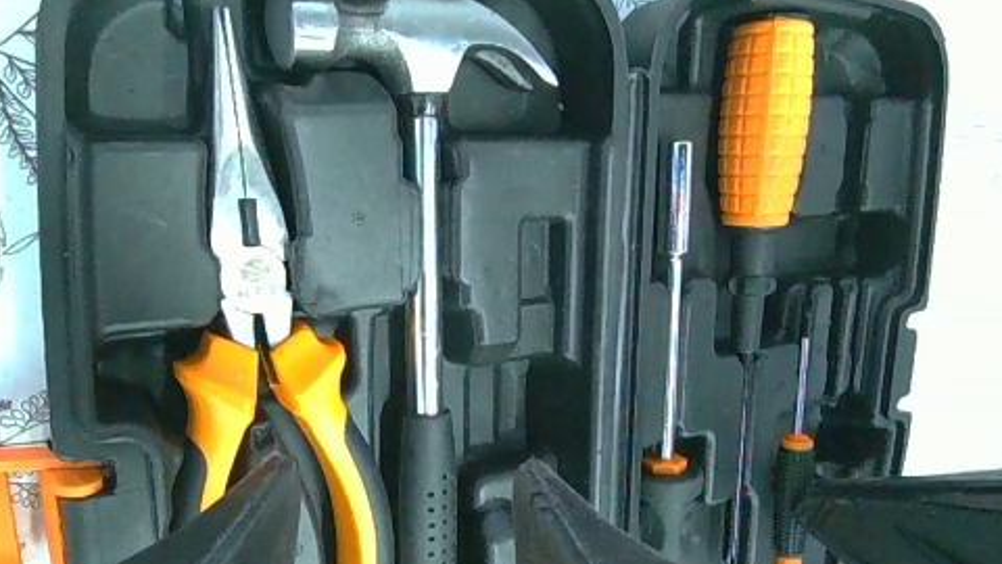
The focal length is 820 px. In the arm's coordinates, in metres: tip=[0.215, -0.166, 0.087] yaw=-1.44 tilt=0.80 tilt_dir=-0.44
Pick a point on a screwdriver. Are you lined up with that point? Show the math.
Screwdriver: pixel (773, 53)
Where the gripper would land, going straight down: (302, 410)
Error right in the image: about 0.148 m
Error up in the image: about 0.090 m
Image right, in the arm's axes = (cos(yaw), sin(yaw)) = (cos(-1.44), sin(-1.44)) = (0.130, -0.991)
Image up, in the arm's axes = (-sin(yaw), cos(yaw)) = (0.991, 0.130)
Move = error right * image right + error up * image up = 0.148 * (0.130, -0.991) + 0.090 * (0.991, 0.130) = (0.108, -0.135) m
Target = tip + move = (0.215, -0.166) + (0.108, -0.135) = (0.323, -0.301) m
Distance to move = sqrt(0.108^2 + (-0.135)^2) = 0.173 m
Lined up (within 0.02 m)? 0.173 >= 0.02, so no
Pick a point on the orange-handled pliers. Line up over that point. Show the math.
Orange-handled pliers: pixel (247, 230)
Where the gripper would land, going straight down: (302, 410)
Error right in the image: about -0.011 m
Error up in the image: about 0.042 m
Image right, in the arm's axes = (cos(yaw), sin(yaw)) = (cos(-1.44), sin(-1.44)) = (0.130, -0.991)
Image up, in the arm's axes = (-sin(yaw), cos(yaw)) = (0.991, 0.130)
Move = error right * image right + error up * image up = -0.011 * (0.130, -0.991) + 0.042 * (0.991, 0.130) = (0.040, 0.016) m
Target = tip + move = (0.215, -0.166) + (0.040, 0.016) = (0.255, -0.150) m
Distance to move = sqrt(0.040^2 + 0.016^2) = 0.043 m
Lined up before moving (within 0.02 m)? 0.043 >= 0.02, so no
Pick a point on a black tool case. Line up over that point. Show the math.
Black tool case: pixel (554, 289)
Where the gripper would land, going straight down: (302, 410)
Error right in the image: about 0.075 m
Error up in the image: about 0.023 m
Image right, in the arm's axes = (cos(yaw), sin(yaw)) = (cos(-1.44), sin(-1.44)) = (0.130, -0.991)
Image up, in the arm's axes = (-sin(yaw), cos(yaw)) = (0.991, 0.130)
Move = error right * image right + error up * image up = 0.075 * (0.130, -0.991) + 0.023 * (0.991, 0.130) = (0.033, -0.071) m
Target = tip + move = (0.215, -0.166) + (0.033, -0.071) = (0.248, -0.237) m
Distance to move = sqrt(0.033^2 + (-0.071)^2) = 0.078 m
Lined up before moving (within 0.02 m)? 0.078 >= 0.02, so no
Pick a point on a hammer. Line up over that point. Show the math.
Hammer: pixel (410, 32)
Where the gripper would land, going straight down: (302, 410)
Error right in the image: about 0.028 m
Error up in the image: about 0.086 m
Image right, in the arm's axes = (cos(yaw), sin(yaw)) = (cos(-1.44), sin(-1.44)) = (0.130, -0.991)
Image up, in the arm's axes = (-sin(yaw), cos(yaw)) = (0.991, 0.130)
Move = error right * image right + error up * image up = 0.028 * (0.130, -0.991) + 0.086 * (0.991, 0.130) = (0.089, -0.017) m
Target = tip + move = (0.215, -0.166) + (0.089, -0.017) = (0.304, -0.183) m
Distance to move = sqrt(0.089^2 + (-0.017)^2) = 0.091 m
Lined up before moving (within 0.02 m)? 0.091 >= 0.02, so no
